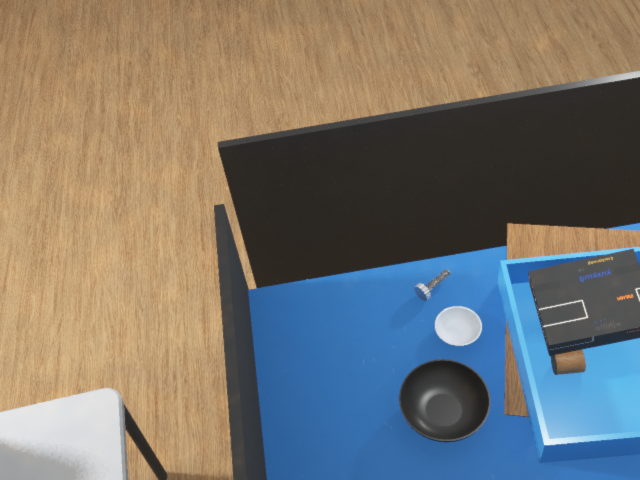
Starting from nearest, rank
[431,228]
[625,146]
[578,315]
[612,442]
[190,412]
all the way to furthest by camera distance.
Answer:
1. [612,442]
2. [578,315]
3. [625,146]
4. [431,228]
5. [190,412]

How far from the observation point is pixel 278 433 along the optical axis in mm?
1530

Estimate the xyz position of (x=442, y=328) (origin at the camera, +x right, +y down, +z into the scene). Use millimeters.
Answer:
(248, 179, 1630)

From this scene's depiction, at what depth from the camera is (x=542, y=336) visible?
1.599 m

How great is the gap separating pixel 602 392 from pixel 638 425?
8.5 cm

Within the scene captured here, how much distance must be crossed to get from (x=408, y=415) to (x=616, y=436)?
0.363m

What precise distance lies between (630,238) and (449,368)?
52.0cm

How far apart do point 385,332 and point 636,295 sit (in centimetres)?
48.5

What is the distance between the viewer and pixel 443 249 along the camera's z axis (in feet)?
7.294

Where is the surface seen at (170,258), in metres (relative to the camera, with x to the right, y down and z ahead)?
(-0.493, 0.061, 2.659)

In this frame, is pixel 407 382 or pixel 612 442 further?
pixel 407 382

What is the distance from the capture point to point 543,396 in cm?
151.8

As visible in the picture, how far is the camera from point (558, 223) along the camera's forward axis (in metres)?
2.204

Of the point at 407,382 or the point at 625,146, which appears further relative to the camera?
the point at 625,146

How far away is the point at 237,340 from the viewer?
1381 millimetres

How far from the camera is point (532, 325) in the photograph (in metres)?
1.617

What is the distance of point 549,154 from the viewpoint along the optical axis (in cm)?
198.5
